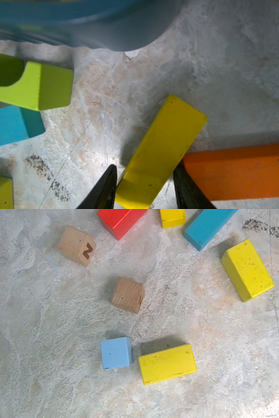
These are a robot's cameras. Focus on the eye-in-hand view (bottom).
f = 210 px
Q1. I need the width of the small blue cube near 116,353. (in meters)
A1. 0.032 metres

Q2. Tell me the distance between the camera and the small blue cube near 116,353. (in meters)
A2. 0.230 metres

